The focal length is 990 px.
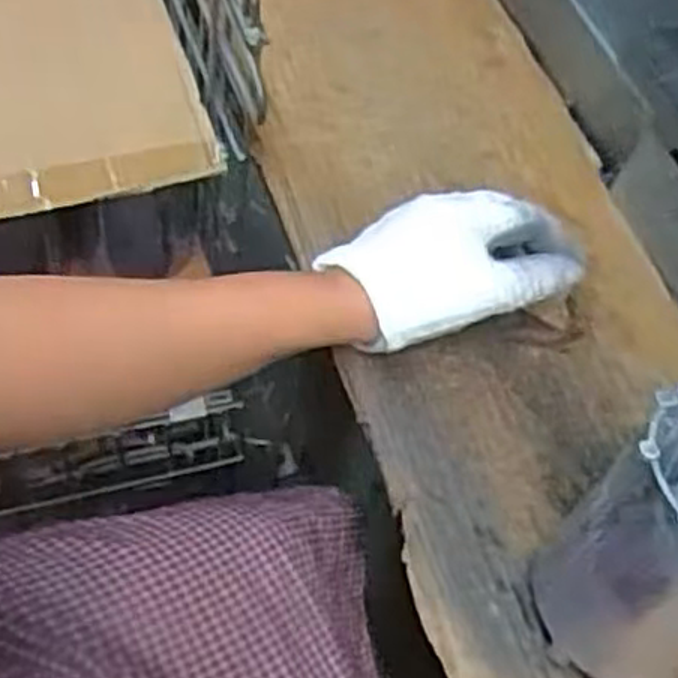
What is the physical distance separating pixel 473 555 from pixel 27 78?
1.355 ft

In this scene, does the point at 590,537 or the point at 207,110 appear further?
the point at 207,110

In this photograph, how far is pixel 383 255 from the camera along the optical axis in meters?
0.53

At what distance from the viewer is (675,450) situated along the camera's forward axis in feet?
1.55

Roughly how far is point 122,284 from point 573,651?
0.27 meters

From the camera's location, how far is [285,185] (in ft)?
2.04

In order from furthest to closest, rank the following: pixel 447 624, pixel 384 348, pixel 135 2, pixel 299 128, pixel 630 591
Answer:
pixel 135 2 → pixel 299 128 → pixel 384 348 → pixel 447 624 → pixel 630 591

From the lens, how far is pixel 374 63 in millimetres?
684

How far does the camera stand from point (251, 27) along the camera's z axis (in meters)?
0.55

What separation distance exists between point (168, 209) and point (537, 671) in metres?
0.37

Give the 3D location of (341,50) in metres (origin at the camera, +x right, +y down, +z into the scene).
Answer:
(0.001, -0.200, 0.690)

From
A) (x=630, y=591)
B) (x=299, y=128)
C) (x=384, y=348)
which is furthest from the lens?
(x=299, y=128)

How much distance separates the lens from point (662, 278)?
2.006 ft

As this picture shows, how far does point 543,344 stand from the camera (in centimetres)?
57.4

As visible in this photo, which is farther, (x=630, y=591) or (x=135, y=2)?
(x=135, y=2)

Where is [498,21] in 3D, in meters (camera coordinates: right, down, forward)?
(0.110, -0.223, 0.714)

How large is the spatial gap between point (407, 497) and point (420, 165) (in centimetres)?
22.6

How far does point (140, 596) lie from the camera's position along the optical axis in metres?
0.60

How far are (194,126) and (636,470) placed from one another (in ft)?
1.18

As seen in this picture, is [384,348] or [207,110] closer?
[384,348]

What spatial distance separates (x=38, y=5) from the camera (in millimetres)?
683

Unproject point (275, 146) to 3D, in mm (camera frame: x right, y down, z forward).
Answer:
(-40, -120, 617)

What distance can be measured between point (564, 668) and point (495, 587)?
0.05m
